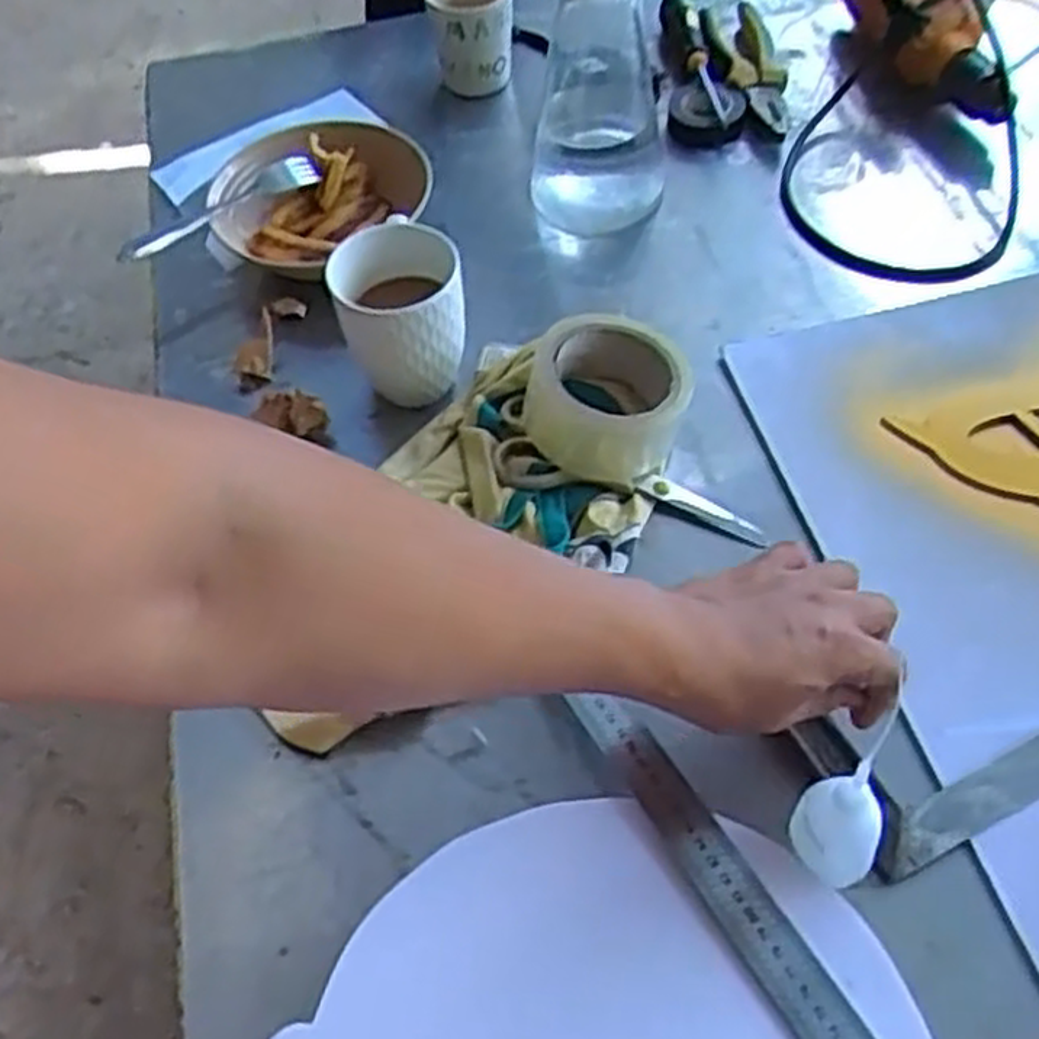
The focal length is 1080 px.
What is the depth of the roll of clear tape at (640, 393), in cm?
69.3
